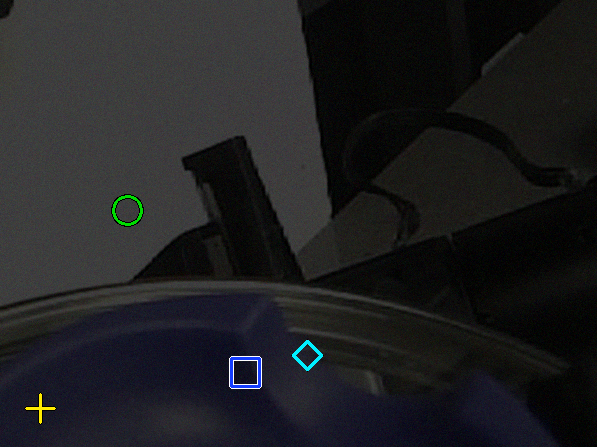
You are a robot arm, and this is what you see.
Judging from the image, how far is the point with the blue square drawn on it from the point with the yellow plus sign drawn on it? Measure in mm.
17 millimetres.
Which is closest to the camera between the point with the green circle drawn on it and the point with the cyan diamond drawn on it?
The point with the cyan diamond drawn on it.
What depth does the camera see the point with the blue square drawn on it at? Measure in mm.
96 millimetres.
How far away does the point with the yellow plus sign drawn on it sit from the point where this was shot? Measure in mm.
93 millimetres.
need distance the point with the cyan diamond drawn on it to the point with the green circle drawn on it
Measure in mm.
663 millimetres.
